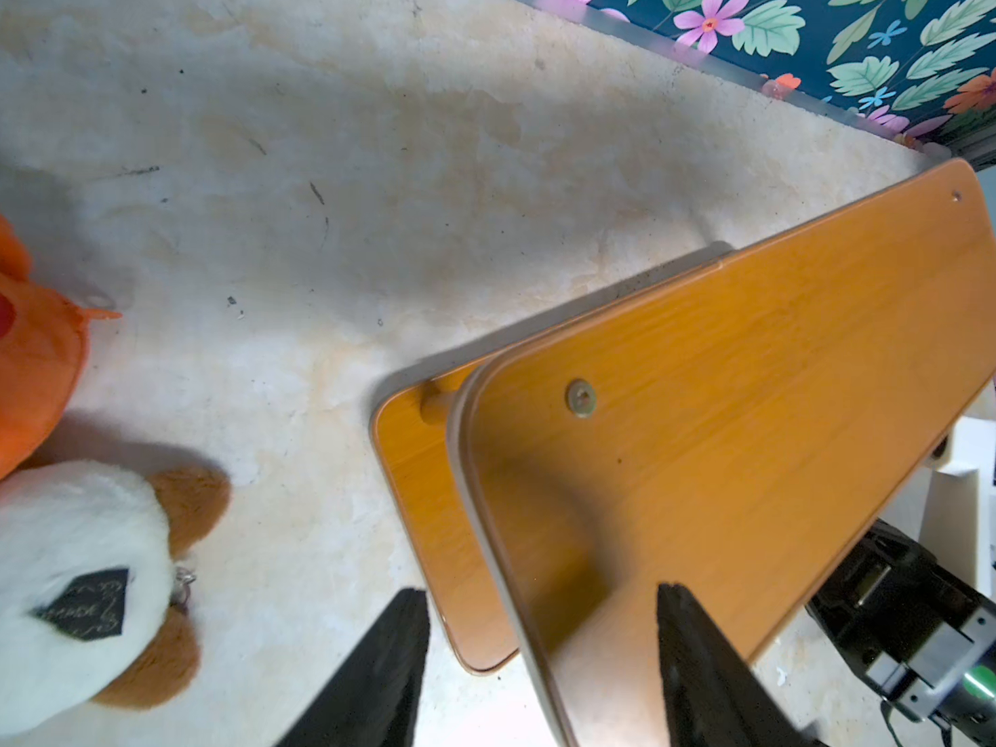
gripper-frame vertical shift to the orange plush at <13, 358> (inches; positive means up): 1.0
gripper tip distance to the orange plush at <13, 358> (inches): 6.7
